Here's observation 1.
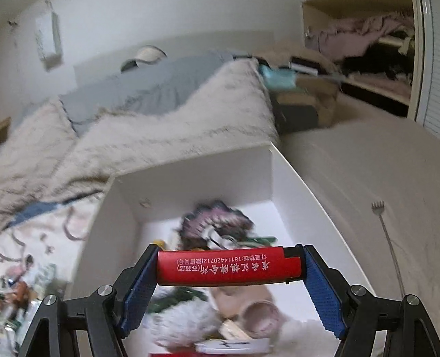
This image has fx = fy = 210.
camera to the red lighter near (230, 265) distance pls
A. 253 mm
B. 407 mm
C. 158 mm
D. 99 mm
D.
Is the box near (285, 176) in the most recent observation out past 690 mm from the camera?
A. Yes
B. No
B.
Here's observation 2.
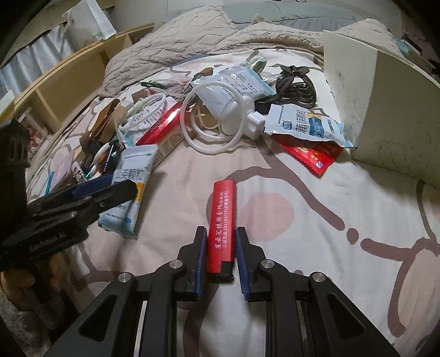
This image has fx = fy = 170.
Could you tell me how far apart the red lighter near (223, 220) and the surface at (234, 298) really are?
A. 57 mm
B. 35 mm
A.
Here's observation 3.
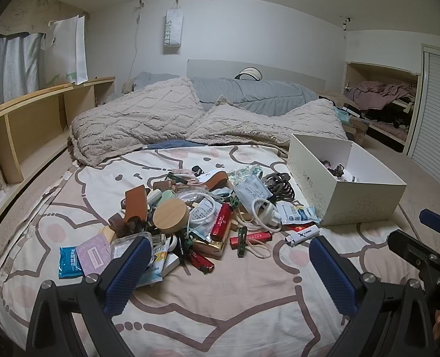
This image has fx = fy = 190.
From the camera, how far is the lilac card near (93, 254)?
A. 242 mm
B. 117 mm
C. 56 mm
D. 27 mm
A.
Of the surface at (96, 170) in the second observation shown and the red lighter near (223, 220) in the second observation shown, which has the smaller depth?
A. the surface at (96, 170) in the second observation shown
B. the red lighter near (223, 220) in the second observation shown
B.
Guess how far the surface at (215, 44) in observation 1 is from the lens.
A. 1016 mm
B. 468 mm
A.
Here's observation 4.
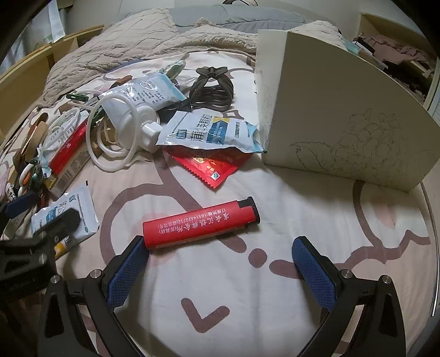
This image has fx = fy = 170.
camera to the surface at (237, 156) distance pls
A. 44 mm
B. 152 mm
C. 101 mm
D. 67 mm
B.
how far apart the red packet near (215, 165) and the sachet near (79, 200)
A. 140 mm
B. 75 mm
A.
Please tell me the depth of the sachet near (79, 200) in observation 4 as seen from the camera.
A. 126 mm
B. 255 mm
A.
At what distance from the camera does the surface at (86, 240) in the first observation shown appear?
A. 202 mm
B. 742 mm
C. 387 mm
A.
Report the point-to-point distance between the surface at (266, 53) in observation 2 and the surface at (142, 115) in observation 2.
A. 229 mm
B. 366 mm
B.
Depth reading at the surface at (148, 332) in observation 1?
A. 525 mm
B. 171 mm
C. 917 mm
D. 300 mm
B.
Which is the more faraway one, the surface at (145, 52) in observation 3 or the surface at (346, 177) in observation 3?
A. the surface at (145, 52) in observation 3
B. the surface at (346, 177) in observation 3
A.
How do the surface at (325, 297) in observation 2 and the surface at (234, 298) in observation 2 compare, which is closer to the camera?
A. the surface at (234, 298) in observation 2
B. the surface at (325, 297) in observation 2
B.
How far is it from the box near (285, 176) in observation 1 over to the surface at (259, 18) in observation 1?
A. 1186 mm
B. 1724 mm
A.
